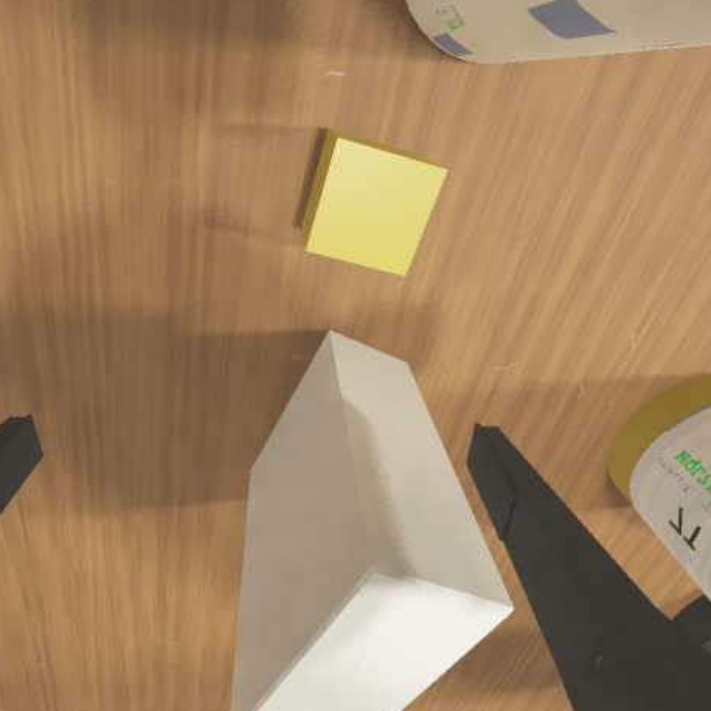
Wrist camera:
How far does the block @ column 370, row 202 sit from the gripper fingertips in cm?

6.5 cm.

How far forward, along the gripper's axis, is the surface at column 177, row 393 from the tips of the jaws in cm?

6.5 cm.

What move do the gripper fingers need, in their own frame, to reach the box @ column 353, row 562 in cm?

2.1 cm right; 1.0 cm down; 2.5 cm back.

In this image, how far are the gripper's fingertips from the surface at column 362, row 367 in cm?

5.7 cm.

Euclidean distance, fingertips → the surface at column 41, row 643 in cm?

23.9 cm.

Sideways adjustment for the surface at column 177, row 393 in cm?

3.6 cm left.

